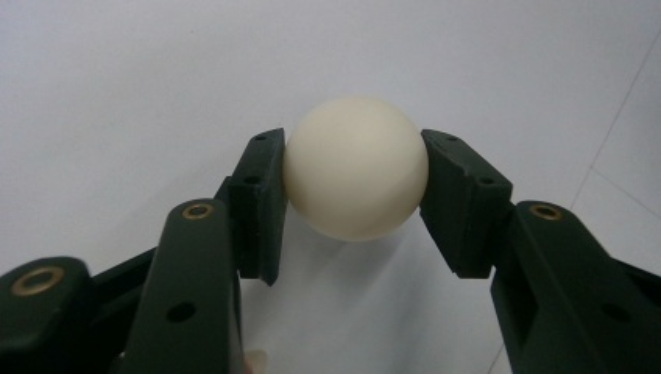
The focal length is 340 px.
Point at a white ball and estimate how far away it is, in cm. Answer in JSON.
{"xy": [356, 164], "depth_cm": 8.2}
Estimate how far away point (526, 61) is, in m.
0.168
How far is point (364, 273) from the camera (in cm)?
11.5
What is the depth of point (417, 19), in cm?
16.7
